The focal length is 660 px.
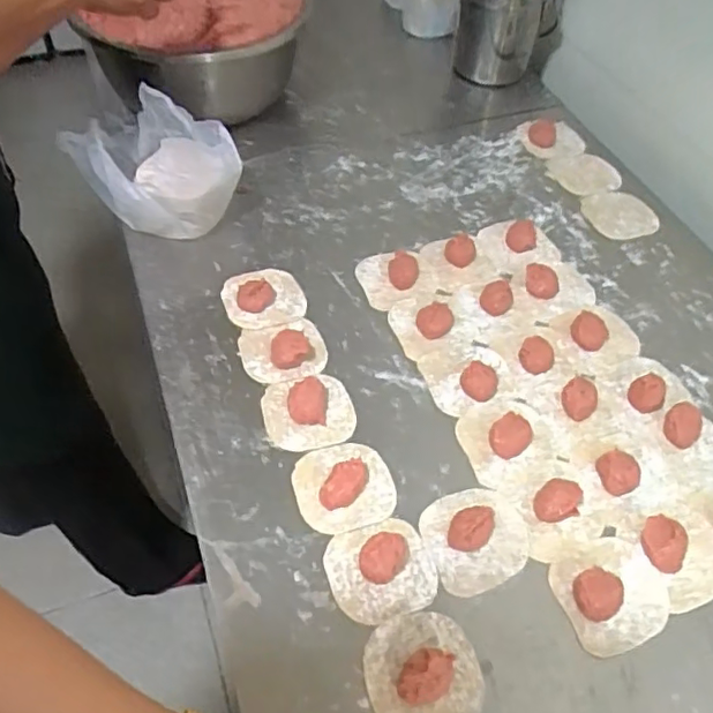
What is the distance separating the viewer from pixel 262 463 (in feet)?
1.825

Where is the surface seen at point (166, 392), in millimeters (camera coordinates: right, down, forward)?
(-171, 33, 598)

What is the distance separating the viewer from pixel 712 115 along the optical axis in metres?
0.930

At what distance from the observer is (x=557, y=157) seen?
2.722 ft

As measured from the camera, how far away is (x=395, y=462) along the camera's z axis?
1.848 ft

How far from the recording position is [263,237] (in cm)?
73.1

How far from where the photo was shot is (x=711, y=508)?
1.762ft

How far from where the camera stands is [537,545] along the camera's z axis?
0.517 meters

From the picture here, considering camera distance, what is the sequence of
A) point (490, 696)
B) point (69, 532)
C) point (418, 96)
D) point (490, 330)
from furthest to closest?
point (69, 532)
point (418, 96)
point (490, 330)
point (490, 696)

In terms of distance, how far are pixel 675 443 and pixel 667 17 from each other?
1.950 feet

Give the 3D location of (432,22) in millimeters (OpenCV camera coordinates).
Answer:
(114, -502, 998)

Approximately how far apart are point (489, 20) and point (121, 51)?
18.07 inches

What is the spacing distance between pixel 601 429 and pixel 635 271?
215 millimetres

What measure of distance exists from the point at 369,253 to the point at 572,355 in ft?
0.778

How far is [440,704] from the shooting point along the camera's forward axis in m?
0.445

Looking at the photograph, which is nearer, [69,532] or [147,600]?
[69,532]

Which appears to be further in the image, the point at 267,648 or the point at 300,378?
the point at 300,378

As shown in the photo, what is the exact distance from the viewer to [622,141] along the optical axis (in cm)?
99.9

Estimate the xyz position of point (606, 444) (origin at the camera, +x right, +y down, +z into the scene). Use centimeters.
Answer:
(21.7, 7.7, 57.6)

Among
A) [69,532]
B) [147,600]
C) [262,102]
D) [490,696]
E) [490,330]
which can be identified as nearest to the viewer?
[490,696]

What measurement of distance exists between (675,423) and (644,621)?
0.575 ft

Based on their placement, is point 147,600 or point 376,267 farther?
point 147,600

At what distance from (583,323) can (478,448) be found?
7.05 inches
